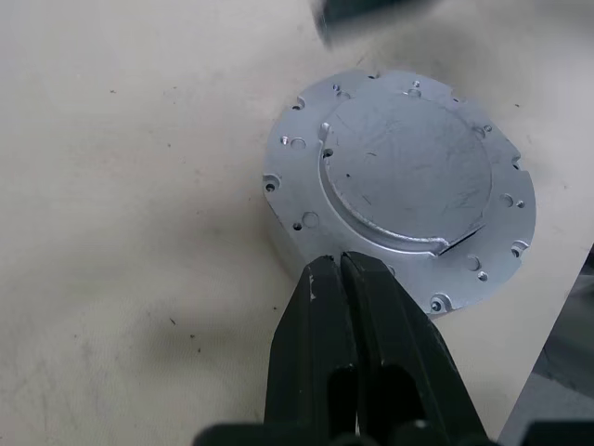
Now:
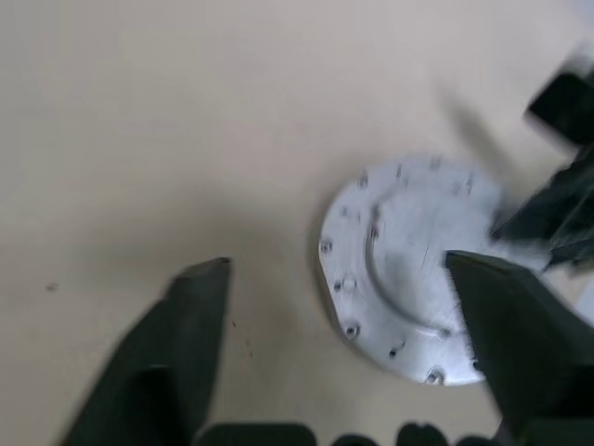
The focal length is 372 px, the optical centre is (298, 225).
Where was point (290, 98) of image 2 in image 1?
[181, 48]
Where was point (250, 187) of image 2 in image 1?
[147, 175]
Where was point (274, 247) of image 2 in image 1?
[189, 239]
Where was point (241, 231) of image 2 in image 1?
[144, 233]
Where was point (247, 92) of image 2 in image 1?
[124, 61]
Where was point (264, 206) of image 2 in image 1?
[170, 193]
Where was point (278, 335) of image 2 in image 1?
[213, 346]
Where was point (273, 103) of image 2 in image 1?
[160, 62]
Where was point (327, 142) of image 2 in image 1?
[240, 85]
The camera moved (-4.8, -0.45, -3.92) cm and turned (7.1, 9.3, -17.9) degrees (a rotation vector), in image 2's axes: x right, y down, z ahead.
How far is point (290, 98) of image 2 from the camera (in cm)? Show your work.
Same point in image 1: (181, 48)
Lens distortion: small
Without the rotation = (181, 48) rotated by (-7.1, -9.3, 17.9) degrees = (175, 58)
Shift in x = 175 - 290 = -115 px
Pixels from centre = 175 - 298 = -123 px
Depth = (focal length · move right - pixels from centre · move ahead) / shift = (372 · (-4.8) - (-123) · (-3.92)) / (-115) = (-1785.6 - 482.16) / (-115) = -2267.76 / (-115) = 19.7 cm
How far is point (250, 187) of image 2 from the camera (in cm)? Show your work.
Same point in image 1: (147, 175)
Lens distortion: small
Without the rotation = (147, 175) rotated by (-7.1, -9.3, 17.9) degrees = (93, 162)
Shift in x = 93 - 250 = -157 px
Pixels from centre = 93 - 298 = -205 px
Depth = (focal length · move right - pixels from centre · move ahead) / shift = (372 · (-4.8) - (-205) · (-3.92)) / (-157) = (-1785.6 - 803.6) / (-157) = -2589.2 / (-157) = 16.5 cm
